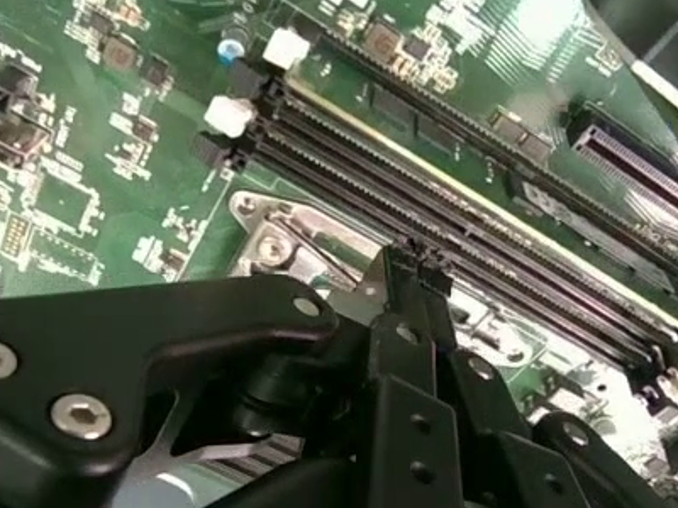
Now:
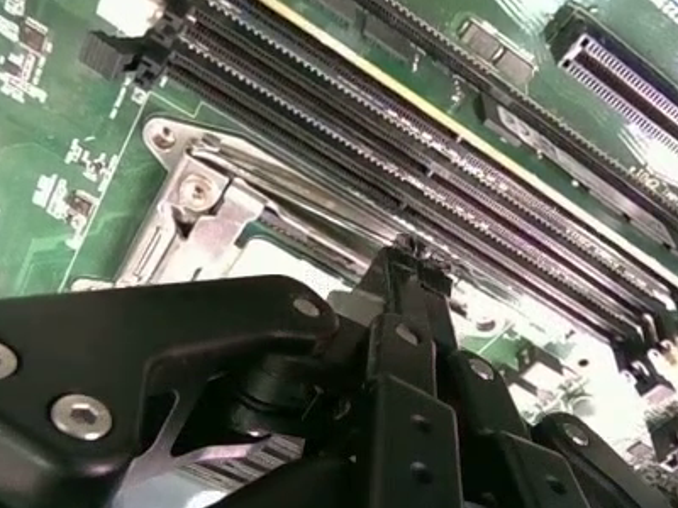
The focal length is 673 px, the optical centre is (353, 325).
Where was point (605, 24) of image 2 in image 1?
[610, 113]
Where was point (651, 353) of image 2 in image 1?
[659, 378]
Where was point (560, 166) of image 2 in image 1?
[574, 230]
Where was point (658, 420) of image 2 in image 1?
[671, 438]
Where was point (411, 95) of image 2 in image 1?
[452, 178]
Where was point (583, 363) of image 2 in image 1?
[602, 388]
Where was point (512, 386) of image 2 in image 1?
[539, 408]
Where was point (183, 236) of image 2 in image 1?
hidden
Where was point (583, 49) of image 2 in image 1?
[592, 137]
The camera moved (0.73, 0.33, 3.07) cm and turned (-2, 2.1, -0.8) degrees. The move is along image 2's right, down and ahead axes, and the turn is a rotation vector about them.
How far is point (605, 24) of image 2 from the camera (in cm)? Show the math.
In image 1: (610, 113)
Lens distortion: small
Without the rotation = (610, 113) rotated by (2, -2.1, 0.8) degrees = (588, 93)
Parallax in y = 93 - 24 = 69 px
Pixels from centre = 93 - 325 = -232 px
Depth = (focal length · move down - pixels from centre · move ahead) / parallax = (673 · 0.33 - (-232) · 3.07) / 69 = (222.09 - (-712.24)) / 69 = 934.33 / 69 = 13.5 cm
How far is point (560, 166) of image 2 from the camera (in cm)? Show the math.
In image 1: (574, 230)
Lens distortion: small
Without the rotation = (574, 230) rotated by (2, -2.1, 0.8) degrees = (550, 210)
Parallax in y = 210 - 166 = 44 px
Pixels from centre = 210 - 325 = -115 px
Depth = (focal length · move down - pixels from centre · move ahead) / parallax = (673 · 0.33 - (-115) · 3.07) / 44 = (222.09 - (-353.05)) / 44 = 575.14 / 44 = 13.1 cm
